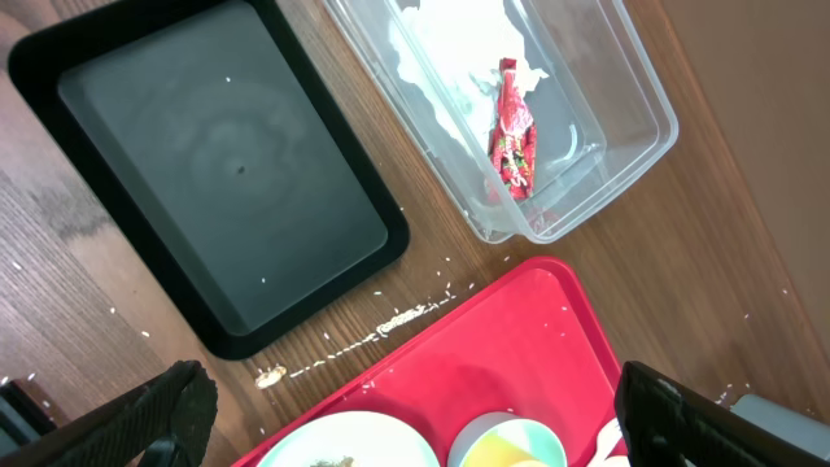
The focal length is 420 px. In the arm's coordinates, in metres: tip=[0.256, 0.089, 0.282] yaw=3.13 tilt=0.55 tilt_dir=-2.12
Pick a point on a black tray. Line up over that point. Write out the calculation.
Black tray: at (186, 109)
Spot straight below the gripper: (313, 275)
Offset right in the image ~ -0.106 m
Offset up in the image ~ 0.139 m
Image right, in the arm's axes = (cos(yaw), sin(yaw)) = (cos(3.13), sin(3.13)) = (-1.000, 0.012)
Image up, in the arm's axes = (-sin(yaw), cos(yaw)) = (-0.012, -1.000)
Move = offset right * image right + offset up * image up = -0.106 * (-1.000, 0.012) + 0.139 * (-0.012, -1.000) = (0.104, -0.140) m
New position = tip + move = (0.256, 0.089) + (0.104, -0.140) = (0.360, -0.051) m
Length of the move = sqrt(0.104**2 + (-0.140)**2) = 0.174 m
Lined up before the move (within 0.02 m)? 0.174 >= 0.02, so no
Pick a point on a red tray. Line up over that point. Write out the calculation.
Red tray: at (514, 356)
Spot straight below the gripper: (313, 275)
Offset right in the image ~ 0.205 m
Offset up in the image ~ -0.088 m
Image right, in the arm's axes = (cos(yaw), sin(yaw)) = (cos(3.13), sin(3.13)) = (-1.000, 0.012)
Image up, in the arm's axes = (-sin(yaw), cos(yaw)) = (-0.012, -1.000)
Move = offset right * image right + offset up * image up = 0.205 * (-1.000, 0.012) + (-0.088) * (-0.012, -1.000) = (-0.204, 0.090) m
New position = tip + move = (0.256, 0.089) + (-0.204, 0.090) = (0.052, 0.179) m
Length of the move = sqrt((-0.204)**2 + 0.090**2) = 0.223 m
Lined up before the move (within 0.02 m)? 0.223 >= 0.02, so no
